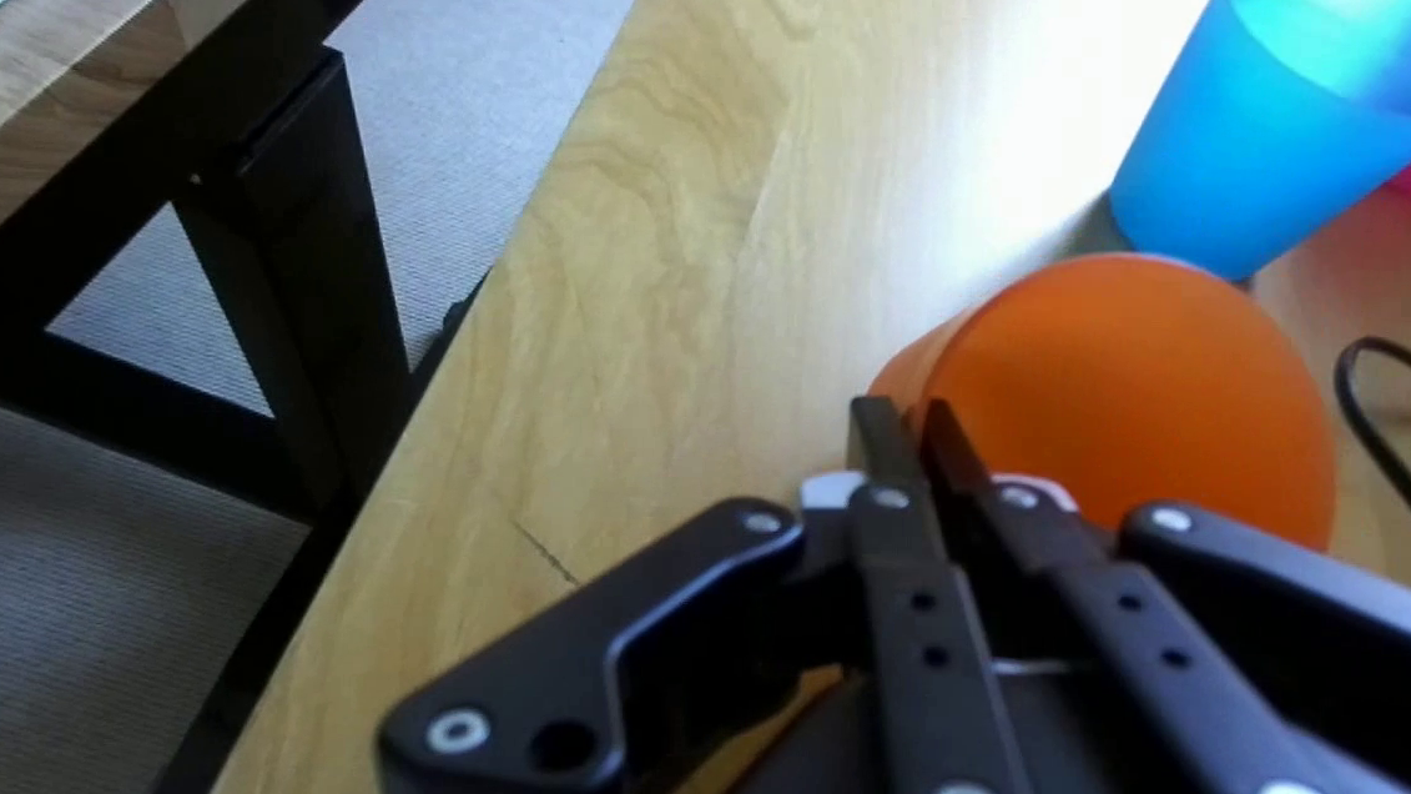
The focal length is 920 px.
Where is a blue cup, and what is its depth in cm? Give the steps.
Location: (1284, 131)
Endpoints: (1177, 60), (1388, 178)
Span in the image = √((1388 − 1177)² + (178 − 60)²) = 242 px
Real span ≈ 6.4 cm
Depth = focal length × real span / span in the image = 920 × 6.4 / 242 = 24.3 cm
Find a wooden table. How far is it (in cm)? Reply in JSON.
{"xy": [659, 317], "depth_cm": 25.9}
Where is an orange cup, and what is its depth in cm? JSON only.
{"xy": [1153, 398], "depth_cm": 18.6}
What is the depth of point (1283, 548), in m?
0.115
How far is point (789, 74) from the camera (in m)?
0.325
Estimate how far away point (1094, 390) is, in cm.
19.1
